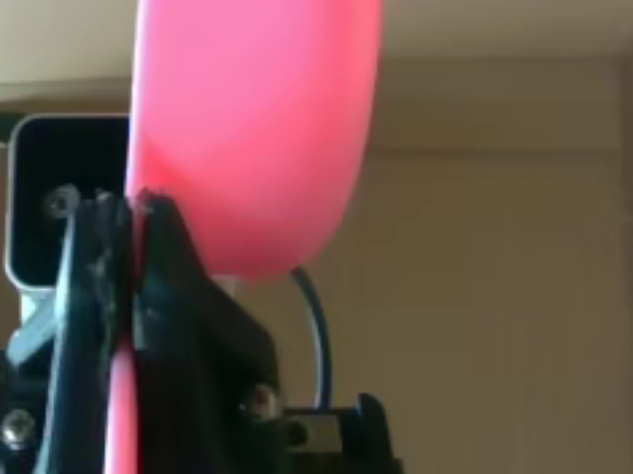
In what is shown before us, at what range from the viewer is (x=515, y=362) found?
3.212 ft

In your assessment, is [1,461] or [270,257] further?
[1,461]

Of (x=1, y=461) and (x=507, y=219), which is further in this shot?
(x=507, y=219)

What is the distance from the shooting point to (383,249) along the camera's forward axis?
39.23 inches

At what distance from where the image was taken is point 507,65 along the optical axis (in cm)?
103.4

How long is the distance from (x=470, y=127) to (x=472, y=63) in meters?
0.074

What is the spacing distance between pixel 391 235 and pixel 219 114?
889mm

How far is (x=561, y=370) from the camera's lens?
0.979 m

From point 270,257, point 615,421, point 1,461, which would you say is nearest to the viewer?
point 270,257

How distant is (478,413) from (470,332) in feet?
0.279

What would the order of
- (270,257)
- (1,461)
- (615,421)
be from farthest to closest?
1. (615,421)
2. (1,461)
3. (270,257)

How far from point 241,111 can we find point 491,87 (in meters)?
0.944

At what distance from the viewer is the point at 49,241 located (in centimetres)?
18.0

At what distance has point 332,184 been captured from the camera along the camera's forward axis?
0.404 feet

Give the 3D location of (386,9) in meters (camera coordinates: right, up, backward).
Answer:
(0.063, 0.226, -0.916)

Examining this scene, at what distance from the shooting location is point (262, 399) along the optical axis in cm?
14.4

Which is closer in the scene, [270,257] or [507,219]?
[270,257]

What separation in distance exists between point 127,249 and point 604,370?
93.4 centimetres

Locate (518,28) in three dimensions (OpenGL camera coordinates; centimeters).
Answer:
(19.8, 21.3, -97.0)

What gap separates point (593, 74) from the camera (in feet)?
3.403

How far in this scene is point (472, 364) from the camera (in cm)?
97.7

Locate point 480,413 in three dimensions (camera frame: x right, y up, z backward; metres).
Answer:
(0.165, -0.186, -0.968)

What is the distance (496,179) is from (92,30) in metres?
0.463
